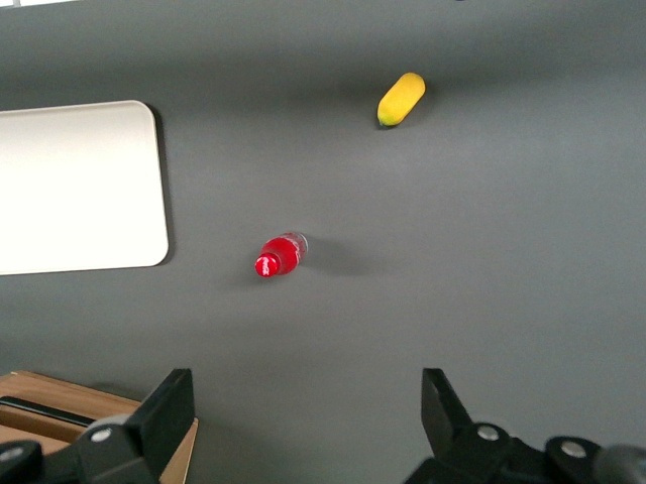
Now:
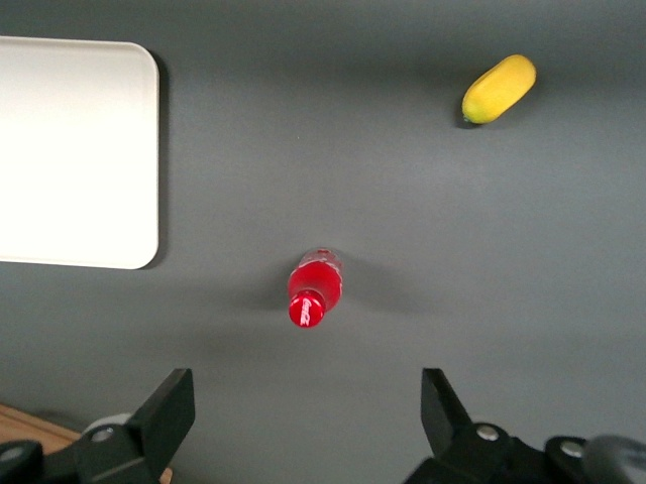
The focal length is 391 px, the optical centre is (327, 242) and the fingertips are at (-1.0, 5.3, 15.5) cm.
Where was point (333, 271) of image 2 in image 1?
[291, 243]
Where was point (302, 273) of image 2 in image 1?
[266, 245]
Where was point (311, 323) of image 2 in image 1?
[270, 273]
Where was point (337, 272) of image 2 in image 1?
[294, 244]
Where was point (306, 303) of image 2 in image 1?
[265, 260]
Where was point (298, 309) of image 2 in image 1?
[260, 265]
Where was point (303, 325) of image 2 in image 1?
[265, 275]
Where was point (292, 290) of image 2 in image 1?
[260, 258]
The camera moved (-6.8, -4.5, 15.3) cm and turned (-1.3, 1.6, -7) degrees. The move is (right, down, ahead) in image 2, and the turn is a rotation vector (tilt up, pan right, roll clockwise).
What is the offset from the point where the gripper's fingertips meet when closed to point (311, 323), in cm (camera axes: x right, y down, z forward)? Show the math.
Match in image 1: (270, 273)
Lens distortion: small
With the camera's turn undone = (270, 273) rotated by (1.3, -1.6, 7) degrees = (256, 256)
Parallax in y = 256 - 323 = -67 px
Pixels from centre = 256 - 242 = 14 px
Depth = (focal length × move down - pixels from centre × move ahead) / parallax = (391 × (-4.5) - 14 × 15.3) / (-67) = (-1759.5 - 214.2) / (-67) = -1973.7 / (-67) = 29.5 cm
Right of the camera = (x - centre x) × depth / focal length = (311 - 327) × 29.5 / 391 = -1.2 cm
Down from the camera = (y - centre y) × depth / focal length = (323 - 242) × 29.5 / 391 = 6.1 cm
From the fingertips = (right, down, depth) - fingertips = (-1.2, 6.1, 29.5) - (-1.0, 5.3, 15.5) = (-0.2, 0.8, 14.0) cm
If I closed now, would that point be between the fingertips? no
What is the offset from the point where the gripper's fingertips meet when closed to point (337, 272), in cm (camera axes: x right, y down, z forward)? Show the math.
Match in image 1: (294, 244)
Lens distortion: small
With the camera's turn undone = (294, 244) rotated by (1.3, -1.6, 7) degrees = (284, 230)
Parallax in x = 284 - 337 = -53 px
Pixels from centre = 284 - 327 = -43 px
Depth = (focal length × move right - pixels from centre × move ahead) / parallax = (391 × (-6.8) - (-43) × 15.3) / (-53) = (-2658.8 - (-657.9)) / (-53) = -2000.9 / (-53) = 37.8 cm
Right of the camera = (x - centre x) × depth / focal length = (337 - 327) × 37.8 / 391 = 1.0 cm
Down from the camera = (y - centre y) × depth / focal length = (272 - 242) × 37.8 / 391 = 2.9 cm
From the fingertips = (right, down, depth) - fingertips = (1.0, 2.9, 37.8) - (-1.0, 5.3, 15.5) = (2.0, -2.4, 22.3) cm
If I closed now, would that point be between the fingertips? no
